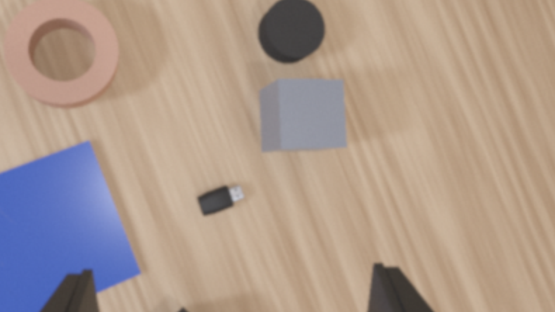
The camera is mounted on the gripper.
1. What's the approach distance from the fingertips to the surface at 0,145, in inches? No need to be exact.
6 inches.
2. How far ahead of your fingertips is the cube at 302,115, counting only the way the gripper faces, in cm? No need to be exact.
16 centimeters.
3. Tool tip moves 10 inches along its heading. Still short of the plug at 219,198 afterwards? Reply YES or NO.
NO.
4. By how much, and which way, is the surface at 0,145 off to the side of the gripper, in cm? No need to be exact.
Left 12 centimeters.
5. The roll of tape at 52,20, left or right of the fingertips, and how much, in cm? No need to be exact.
Left 9 centimeters.
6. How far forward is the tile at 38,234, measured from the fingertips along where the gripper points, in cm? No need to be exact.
14 centimeters.
